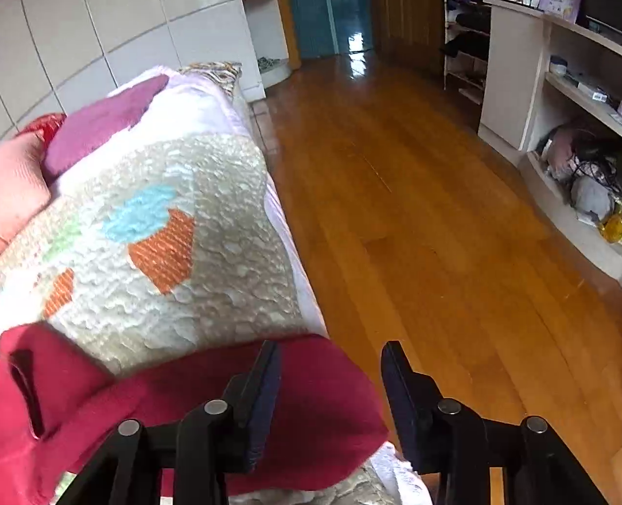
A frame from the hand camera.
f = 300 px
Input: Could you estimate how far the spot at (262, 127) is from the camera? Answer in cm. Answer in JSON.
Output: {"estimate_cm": 152.5}
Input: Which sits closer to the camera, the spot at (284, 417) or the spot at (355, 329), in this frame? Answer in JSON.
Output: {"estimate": "spot at (284, 417)"}
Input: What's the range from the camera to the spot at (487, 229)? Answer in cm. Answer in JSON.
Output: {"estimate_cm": 84.4}
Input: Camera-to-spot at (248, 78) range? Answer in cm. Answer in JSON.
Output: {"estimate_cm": 168.8}
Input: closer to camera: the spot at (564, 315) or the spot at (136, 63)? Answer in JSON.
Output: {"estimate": "spot at (564, 315)"}
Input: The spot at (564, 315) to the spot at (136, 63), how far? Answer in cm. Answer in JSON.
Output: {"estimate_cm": 229.3}
